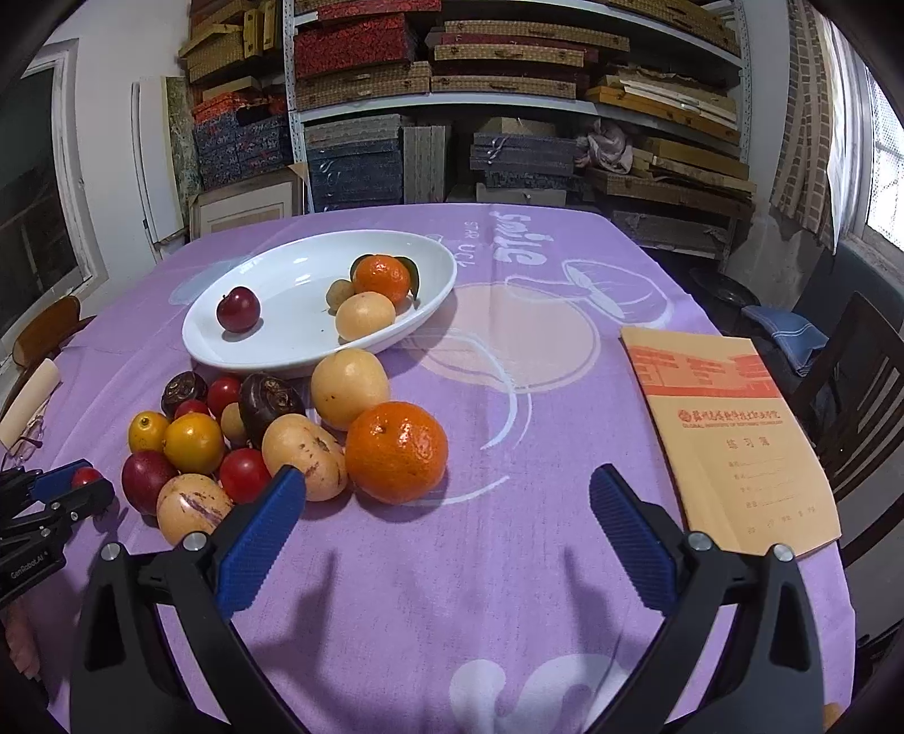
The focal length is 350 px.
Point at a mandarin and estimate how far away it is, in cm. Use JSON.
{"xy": [396, 447], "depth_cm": 14.3}
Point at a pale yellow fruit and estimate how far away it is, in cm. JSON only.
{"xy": [350, 380], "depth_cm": 17.6}
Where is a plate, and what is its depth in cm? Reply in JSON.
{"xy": [290, 279], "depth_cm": 35.3}
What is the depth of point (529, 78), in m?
0.884
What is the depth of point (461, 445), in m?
0.192
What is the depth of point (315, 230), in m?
0.544
